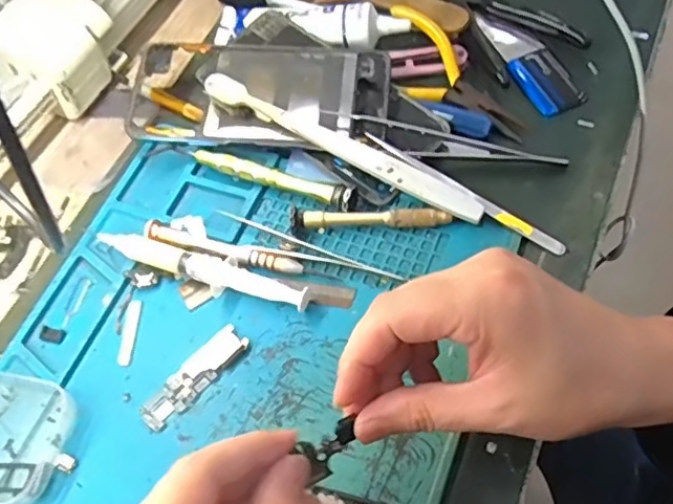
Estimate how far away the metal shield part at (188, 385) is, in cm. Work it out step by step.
Edges: (145, 425), (238, 334)
True size parallel to the image plane: about 6.9 cm
Size in the image = sqrt((238 - 145)^2 + (425 - 334)^2) = 130 px
Focal length: about 610 px
Distance from the camera = focal length * true size / size in the image = 610 * 6.9 / 130 = 32.4 cm
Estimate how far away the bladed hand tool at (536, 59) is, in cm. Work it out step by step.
Edges: (476, 13), (559, 115)
True size parallel to the image plane: about 9.1 cm
Size in the image = sqrt((559 - 476)^2 + (115 - 13)^2) = 132 px
Distance from the camera = focal length * true size / size in the image = 610 * 9.1 / 132 = 42.1 cm
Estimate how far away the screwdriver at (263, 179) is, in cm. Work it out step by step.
Edges: (193, 155), (350, 200)
True size parallel to the image plane: about 9.8 cm
Size in the image = sqrt((350 - 193)^2 + (200 - 155)^2) = 163 px
Distance from the camera = focal length * true size / size in the image = 610 * 9.8 / 163 = 36.7 cm
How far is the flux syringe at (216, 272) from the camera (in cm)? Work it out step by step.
Edges: (97, 237), (309, 301)
True size parallel to the image plane: about 12.5 cm
Size in the image = sqrt((309 - 97)^2 + (301 - 237)^2) = 221 px
Distance from the camera = focal length * true size / size in the image = 610 * 12.5 / 221 = 34.5 cm
